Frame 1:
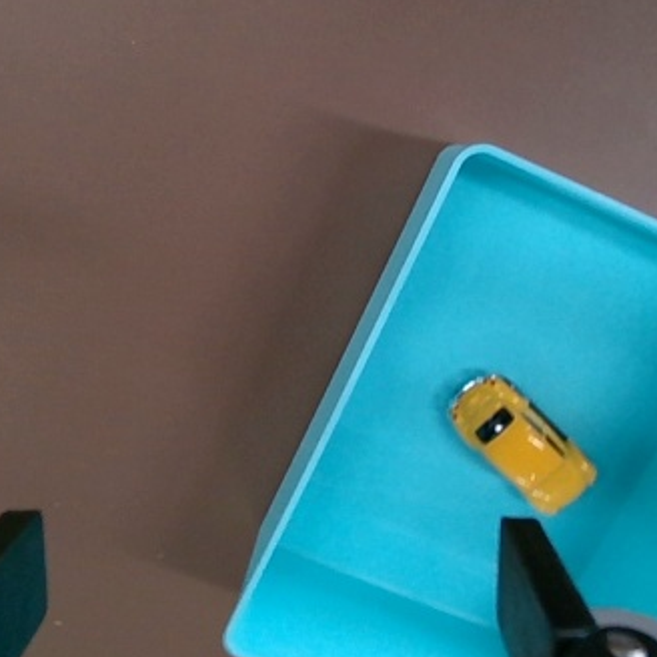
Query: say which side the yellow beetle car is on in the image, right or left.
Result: right
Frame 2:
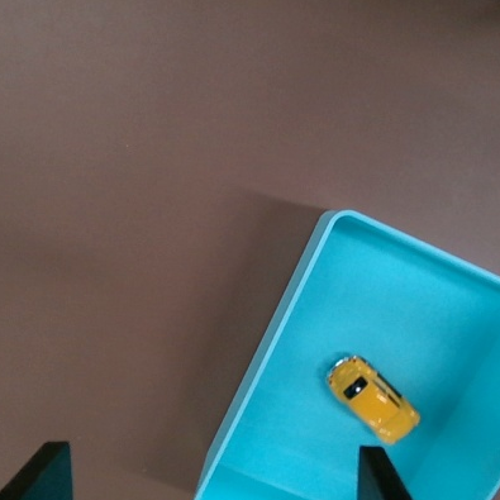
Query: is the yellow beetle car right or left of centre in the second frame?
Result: right
